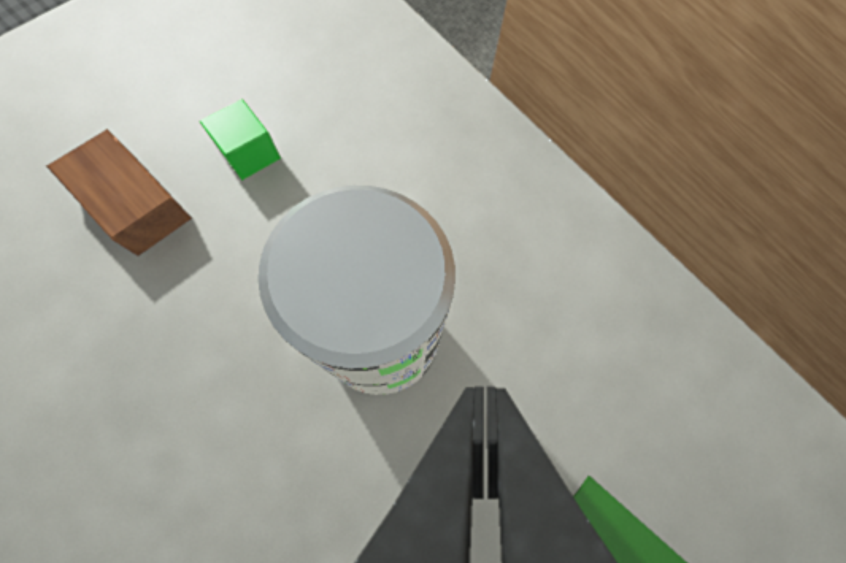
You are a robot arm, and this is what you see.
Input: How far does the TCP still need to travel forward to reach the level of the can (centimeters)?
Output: 4.2
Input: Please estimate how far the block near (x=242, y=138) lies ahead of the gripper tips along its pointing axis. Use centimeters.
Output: 16.9
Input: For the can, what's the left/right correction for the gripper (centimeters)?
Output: 4.2 left
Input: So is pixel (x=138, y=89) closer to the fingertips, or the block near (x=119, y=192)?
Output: block near (x=119, y=192)
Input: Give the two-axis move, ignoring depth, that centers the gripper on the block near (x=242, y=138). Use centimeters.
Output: 13.8 left, 8.1 up
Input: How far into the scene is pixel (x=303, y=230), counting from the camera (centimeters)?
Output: 15.5
